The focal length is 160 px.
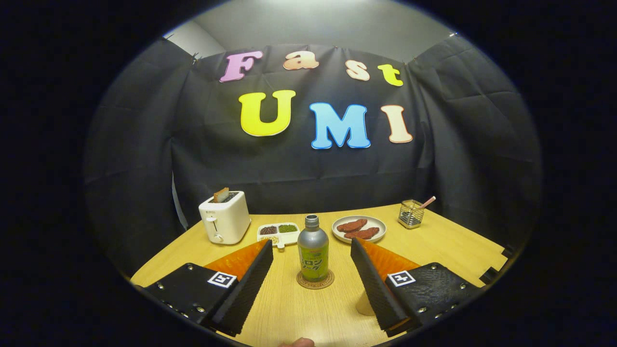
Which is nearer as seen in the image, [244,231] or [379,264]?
[379,264]

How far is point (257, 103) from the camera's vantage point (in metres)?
0.73

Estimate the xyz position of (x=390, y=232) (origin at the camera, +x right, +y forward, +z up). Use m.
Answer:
(0.290, 0.512, -0.225)

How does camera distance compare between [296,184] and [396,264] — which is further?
[296,184]

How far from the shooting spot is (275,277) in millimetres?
313

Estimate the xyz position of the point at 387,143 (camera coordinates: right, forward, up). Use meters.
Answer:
(0.455, 0.875, 0.257)

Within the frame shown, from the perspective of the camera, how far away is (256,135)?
0.76 metres

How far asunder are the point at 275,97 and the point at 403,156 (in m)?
0.88

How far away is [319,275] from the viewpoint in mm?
287

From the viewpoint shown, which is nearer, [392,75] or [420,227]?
[420,227]

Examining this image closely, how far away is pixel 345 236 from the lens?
1.619 ft

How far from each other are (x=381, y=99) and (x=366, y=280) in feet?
3.56

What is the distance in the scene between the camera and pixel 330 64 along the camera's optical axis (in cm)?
75.5

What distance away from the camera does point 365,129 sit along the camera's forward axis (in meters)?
0.85

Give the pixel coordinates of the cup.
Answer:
[365, 304]

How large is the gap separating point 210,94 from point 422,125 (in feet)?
4.69

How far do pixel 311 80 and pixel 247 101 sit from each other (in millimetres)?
404

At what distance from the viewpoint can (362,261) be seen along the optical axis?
0.10 m

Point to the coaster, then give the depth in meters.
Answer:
(315,281), 0.296 meters
